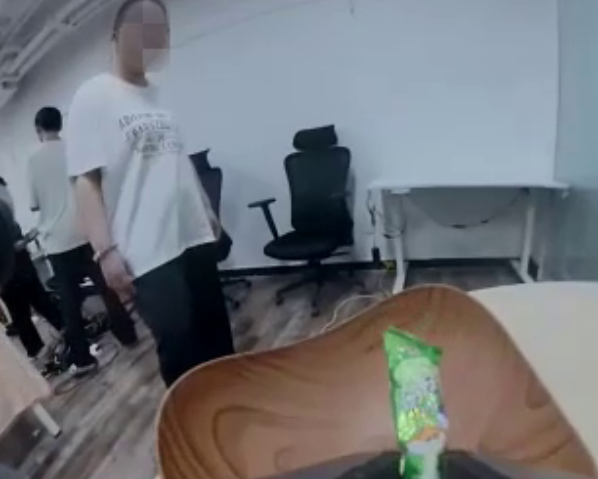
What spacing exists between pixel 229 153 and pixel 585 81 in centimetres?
246.7

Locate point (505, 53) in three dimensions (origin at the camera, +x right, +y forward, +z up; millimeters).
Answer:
(1132, 1454, 1250)

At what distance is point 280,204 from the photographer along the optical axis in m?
2.477

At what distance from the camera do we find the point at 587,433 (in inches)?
4.64

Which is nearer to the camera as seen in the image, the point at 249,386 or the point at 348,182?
the point at 249,386

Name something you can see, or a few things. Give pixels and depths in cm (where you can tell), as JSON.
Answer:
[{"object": "bowl", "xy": [284, 405], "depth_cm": 21.2}, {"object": "sachet", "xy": [417, 415]}]

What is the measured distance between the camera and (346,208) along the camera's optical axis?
79.35 inches

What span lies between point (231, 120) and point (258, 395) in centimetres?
256.5

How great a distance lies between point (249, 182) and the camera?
8.387ft

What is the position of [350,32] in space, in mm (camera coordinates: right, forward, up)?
(241, 1925, 1430)

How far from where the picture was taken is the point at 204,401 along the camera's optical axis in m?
0.185

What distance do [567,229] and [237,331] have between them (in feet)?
7.125

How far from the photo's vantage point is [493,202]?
1644 millimetres

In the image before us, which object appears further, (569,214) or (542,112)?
(542,112)

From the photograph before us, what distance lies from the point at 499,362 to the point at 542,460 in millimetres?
81

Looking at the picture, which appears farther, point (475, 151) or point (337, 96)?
point (337, 96)

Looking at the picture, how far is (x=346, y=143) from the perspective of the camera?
6.922ft

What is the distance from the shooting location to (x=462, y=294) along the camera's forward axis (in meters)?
0.209
